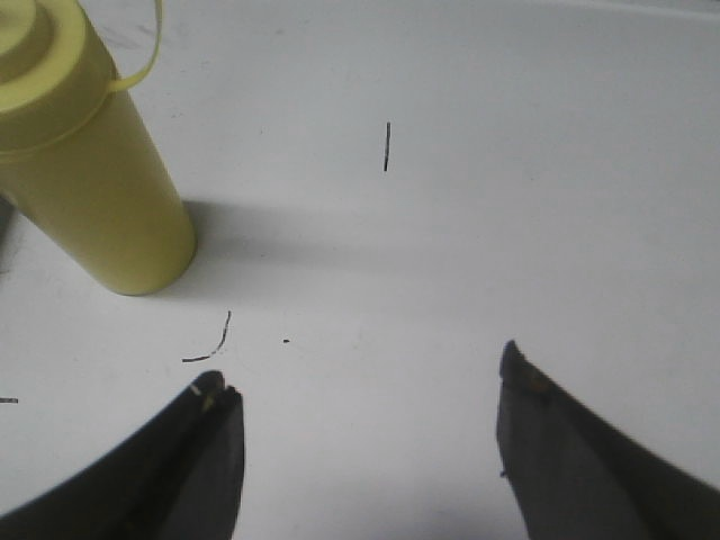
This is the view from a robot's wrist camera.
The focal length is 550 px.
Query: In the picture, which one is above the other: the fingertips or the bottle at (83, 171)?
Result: The bottle at (83, 171)
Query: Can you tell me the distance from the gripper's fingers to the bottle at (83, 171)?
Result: Around 153 millimeters
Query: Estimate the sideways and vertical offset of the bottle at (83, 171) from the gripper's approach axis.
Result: Left by 105 millimeters; up by 28 millimeters
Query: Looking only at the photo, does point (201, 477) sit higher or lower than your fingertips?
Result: Lower
